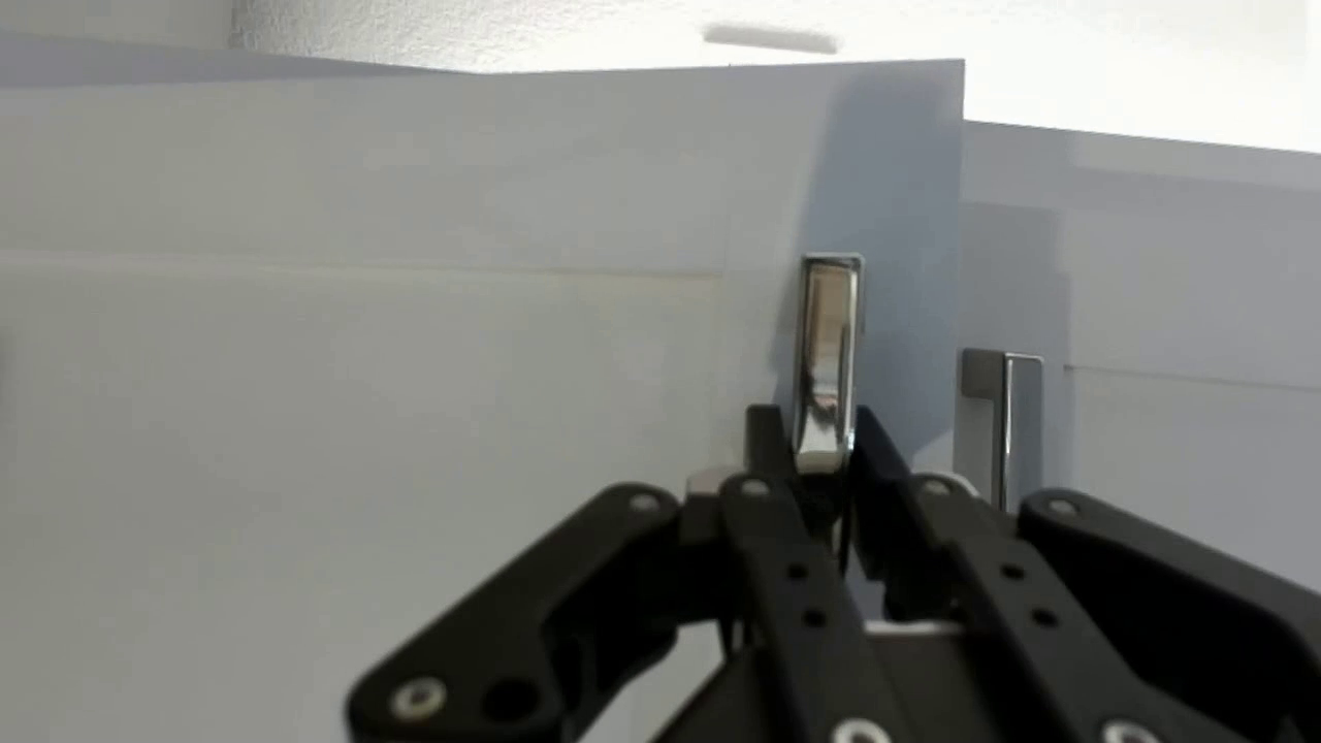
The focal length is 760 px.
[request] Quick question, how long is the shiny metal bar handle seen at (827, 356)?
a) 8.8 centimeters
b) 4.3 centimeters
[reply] b
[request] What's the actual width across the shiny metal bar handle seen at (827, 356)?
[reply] 1.1 centimeters
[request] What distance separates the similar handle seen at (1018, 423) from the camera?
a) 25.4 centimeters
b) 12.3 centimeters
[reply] a
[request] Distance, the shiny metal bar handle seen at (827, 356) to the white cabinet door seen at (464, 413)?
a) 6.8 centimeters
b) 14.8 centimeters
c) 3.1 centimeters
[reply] b
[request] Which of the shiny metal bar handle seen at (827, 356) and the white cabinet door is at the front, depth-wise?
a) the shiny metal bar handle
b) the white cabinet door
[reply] a
